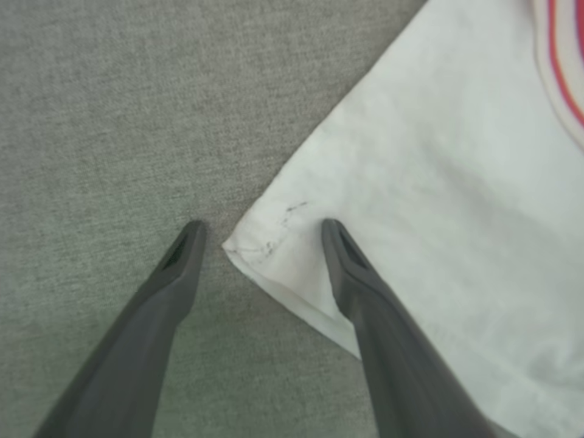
A string stretched from pixel (8, 199) to pixel (499, 328) would measure 0.174 m.
The range offset of pixel (477, 250) beyond pixel (8, 199) is 0.026 m.
The depth at pixel (17, 137) is 0.082 m.
Comparing how far pixel (499, 328) and pixel (106, 244) are from the camera, the farther is pixel (499, 328).
